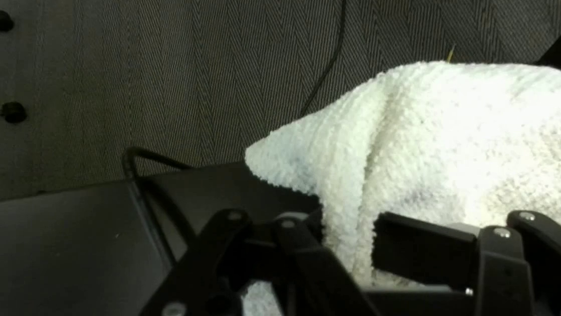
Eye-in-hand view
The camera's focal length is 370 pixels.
[INFO] direct distance the spot at [99, 30]–the spot at [70, 22] (centimeters): 13.2
[INFO] the spot at [234, 189] camera distance (centimeters): 22.1
[INFO] which nearer the spot at [99, 30] vs the spot at [269, 277]: spot at [269, 277]
[INFO] distance from the spot at [232, 198] to the spot at [118, 252] (centimeters): 7.9
